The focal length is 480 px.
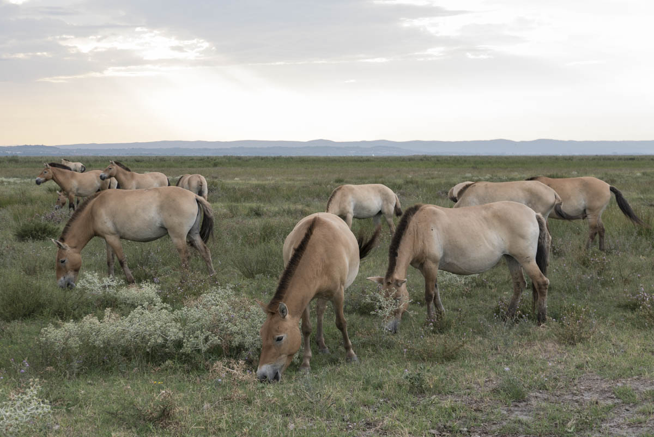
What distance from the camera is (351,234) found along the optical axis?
22.4 ft

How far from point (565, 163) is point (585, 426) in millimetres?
74971

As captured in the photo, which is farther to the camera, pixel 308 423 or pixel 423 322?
pixel 423 322

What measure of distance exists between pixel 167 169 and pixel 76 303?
48433mm

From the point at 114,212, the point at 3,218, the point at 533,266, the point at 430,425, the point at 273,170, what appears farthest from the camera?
the point at 273,170

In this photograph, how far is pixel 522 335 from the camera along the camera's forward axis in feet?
21.3

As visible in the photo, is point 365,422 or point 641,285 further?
point 641,285

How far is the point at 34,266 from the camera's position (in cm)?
990

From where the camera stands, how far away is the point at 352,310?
800 centimetres

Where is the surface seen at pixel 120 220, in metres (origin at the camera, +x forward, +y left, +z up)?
(9.07, 3.88, -0.05)

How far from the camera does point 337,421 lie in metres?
4.20

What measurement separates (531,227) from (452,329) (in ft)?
6.33

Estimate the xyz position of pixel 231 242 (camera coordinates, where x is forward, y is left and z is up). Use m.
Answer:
(12.52, 2.46, -0.63)

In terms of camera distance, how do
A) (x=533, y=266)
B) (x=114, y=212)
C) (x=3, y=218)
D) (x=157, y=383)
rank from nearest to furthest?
(x=157, y=383) < (x=533, y=266) < (x=114, y=212) < (x=3, y=218)

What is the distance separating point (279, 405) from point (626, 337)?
14.9 ft

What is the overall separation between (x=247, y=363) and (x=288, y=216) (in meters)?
11.3

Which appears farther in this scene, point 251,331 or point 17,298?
point 17,298

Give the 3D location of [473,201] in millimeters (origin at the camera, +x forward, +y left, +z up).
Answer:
(11102, -3361, 382)

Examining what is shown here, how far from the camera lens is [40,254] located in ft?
35.1

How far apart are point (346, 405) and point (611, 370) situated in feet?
9.50

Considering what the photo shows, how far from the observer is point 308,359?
567cm

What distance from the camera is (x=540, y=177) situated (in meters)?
12.5

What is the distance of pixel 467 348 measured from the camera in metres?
5.98
